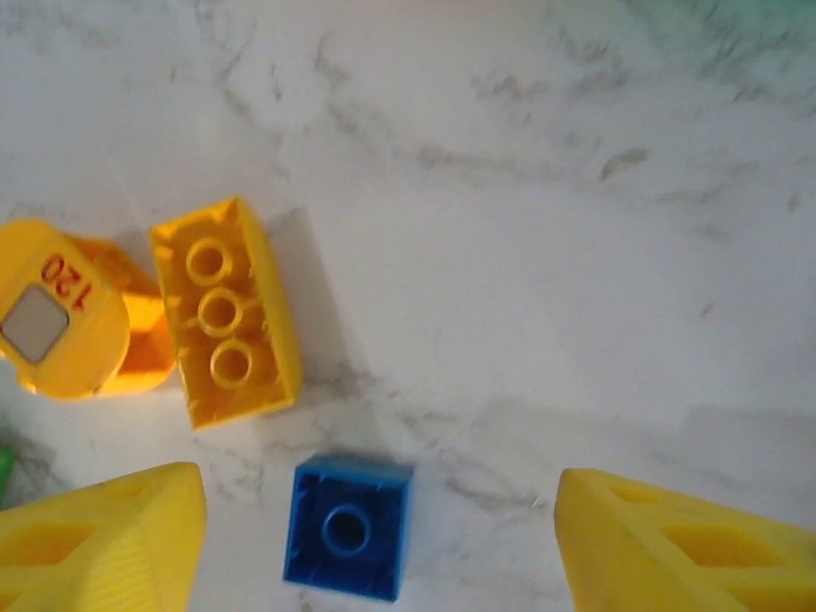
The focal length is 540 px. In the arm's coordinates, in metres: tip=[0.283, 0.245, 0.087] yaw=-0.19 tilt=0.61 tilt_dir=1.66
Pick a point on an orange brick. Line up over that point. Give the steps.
Orange brick: at (227, 311)
Where the gripper would land: (428, 441)
Offset right in the image ≈ -0.059 m
Offset up in the image ≈ 0.040 m
Image right, in the arm's axes = (cos(yaw), sin(yaw)) = (cos(-0.19), sin(-0.19)) = (0.982, -0.189)
Image up, in the arm's axes = (-sin(yaw), cos(yaw)) = (0.189, 0.982)
Move = offset right * image right + offset up * image up = -0.059 * (0.982, -0.189) + 0.040 * (0.189, 0.982) = (-0.050, 0.050) m
Goal = tip + move = (0.283, 0.245) + (-0.050, 0.050) = (0.233, 0.295) m
Distance to move = sqrt((-0.050)^2 + 0.050^2) = 0.071 m
Lined up to begin with (within 0.02 m)? 0.071 >= 0.02, so no
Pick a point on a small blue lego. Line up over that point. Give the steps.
Small blue lego: at (348, 523)
Where the gripper would land: (428, 441)
Offset right in the image ≈ -0.021 m
Offset up in the image ≈ -0.020 m
Image right, in the arm's axes = (cos(yaw), sin(yaw)) = (cos(-0.19), sin(-0.19)) = (0.982, -0.189)
Image up, in the arm's axes = (-sin(yaw), cos(yaw)) = (0.189, 0.982)
Move = offset right * image right + offset up * image up = -0.021 * (0.982, -0.189) + (-0.020) * (0.189, 0.982) = (-0.024, -0.016) m
Goal = tip + move = (0.283, 0.245) + (-0.024, -0.016) = (0.259, 0.229) m
Distance to move = sqrt((-0.024)^2 + (-0.016)^2) = 0.029 m
Lined up to begin with (within 0.02 m)? 0.029 >= 0.02, so no
